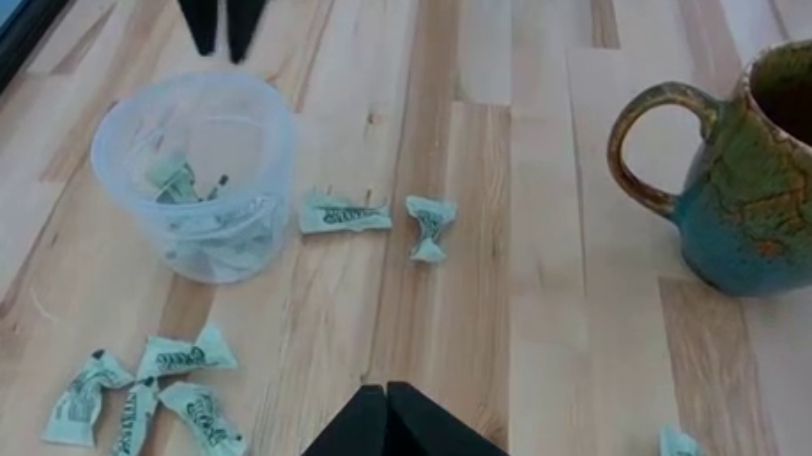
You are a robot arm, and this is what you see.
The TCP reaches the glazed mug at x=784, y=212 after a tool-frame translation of 19.6 cm right, 0.8 cm up and 16.6 cm forward.
